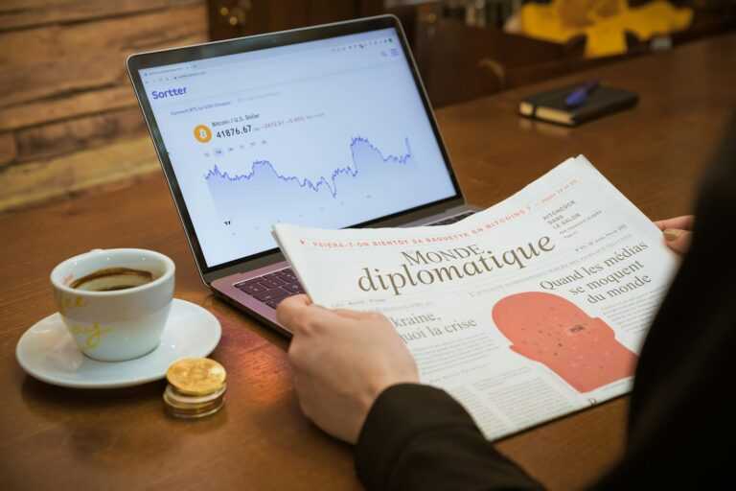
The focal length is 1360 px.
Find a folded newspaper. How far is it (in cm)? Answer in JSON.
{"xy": [507, 293], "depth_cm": 110.6}
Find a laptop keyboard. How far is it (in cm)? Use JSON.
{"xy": [289, 282], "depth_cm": 118.5}
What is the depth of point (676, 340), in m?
0.803
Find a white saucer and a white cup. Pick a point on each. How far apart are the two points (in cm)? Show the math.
White saucer: at (90, 373), depth ~ 103.8 cm
White cup: at (116, 308), depth ~ 102.1 cm
Difference across the image ~ 5.6 cm
Depth difference = 103.8 - 102.1 = 1.7 cm
Straight-line distance = sqrt(difference across the image**2 + depth difference**2) = sqrt(5.6**2 + 1.7**2) = 5.9 cm
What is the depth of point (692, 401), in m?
0.778
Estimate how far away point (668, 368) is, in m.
0.807
